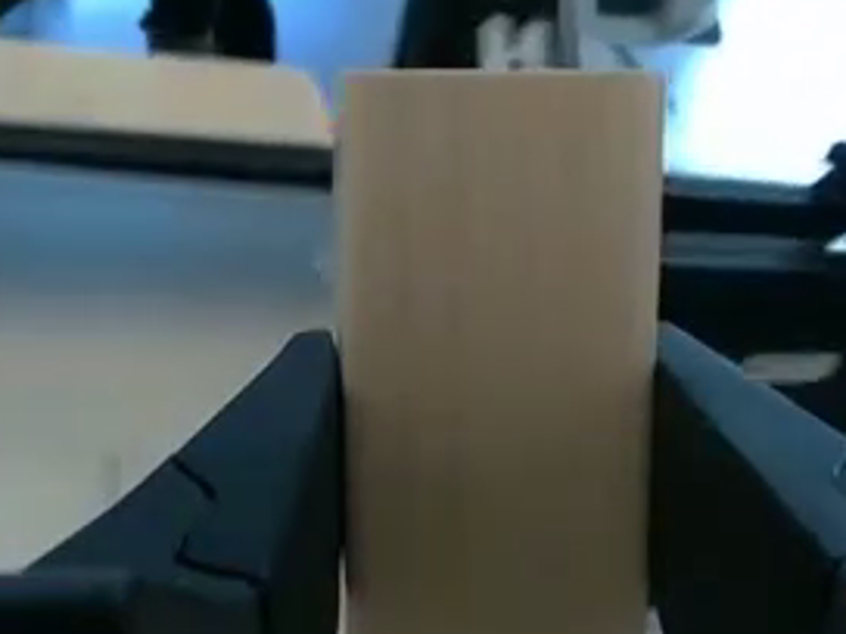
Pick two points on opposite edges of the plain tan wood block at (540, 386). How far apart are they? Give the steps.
True size ≈ 2.7 cm
Edge pixels: (346, 386), (648, 386)
Size in the image = 648 - 346 = 302 px
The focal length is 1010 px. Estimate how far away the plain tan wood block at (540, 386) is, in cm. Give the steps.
Distance from the camera = focal length · true size / size in the image = 1010 · 2.7 / 302 = 9.0 cm
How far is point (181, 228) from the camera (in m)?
0.270
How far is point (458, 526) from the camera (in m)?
0.092
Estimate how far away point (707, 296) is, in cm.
38.9
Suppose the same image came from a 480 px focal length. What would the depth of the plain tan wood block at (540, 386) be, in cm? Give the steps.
Distance from the camera = focal length · true size / size in the image = 480 · 2.7 / 302 = 4.3 cm
